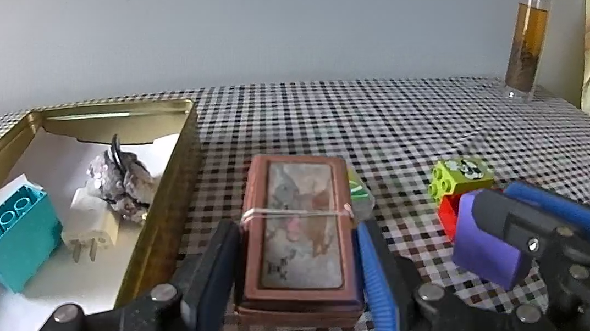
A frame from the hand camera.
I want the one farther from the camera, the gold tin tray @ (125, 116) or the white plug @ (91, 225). The more distant is the gold tin tray.
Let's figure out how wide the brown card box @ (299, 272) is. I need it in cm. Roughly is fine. Just about 4 centimetres.
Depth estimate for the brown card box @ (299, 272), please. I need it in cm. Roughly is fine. Roughly 10 centimetres.
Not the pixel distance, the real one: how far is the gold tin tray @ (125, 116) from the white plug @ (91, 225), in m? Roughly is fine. It comes to 0.14 metres.
